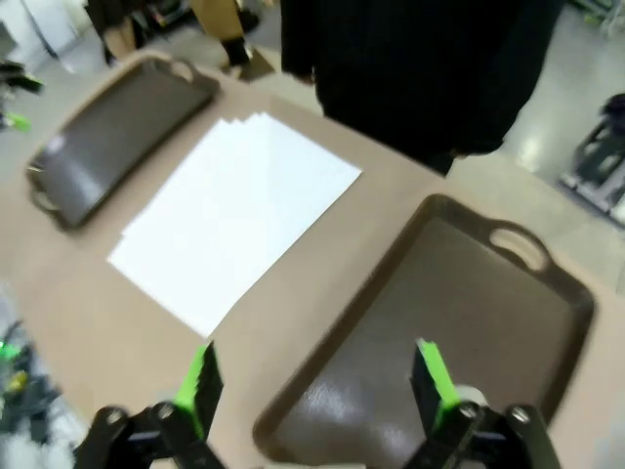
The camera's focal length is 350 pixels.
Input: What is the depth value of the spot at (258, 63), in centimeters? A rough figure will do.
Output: 205 cm.
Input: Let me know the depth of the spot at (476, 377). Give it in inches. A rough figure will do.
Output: 14 in.
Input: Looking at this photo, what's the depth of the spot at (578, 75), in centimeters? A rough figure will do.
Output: 196 cm.
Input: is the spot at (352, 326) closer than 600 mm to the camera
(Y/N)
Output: Y.
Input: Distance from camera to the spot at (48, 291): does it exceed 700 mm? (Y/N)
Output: N.
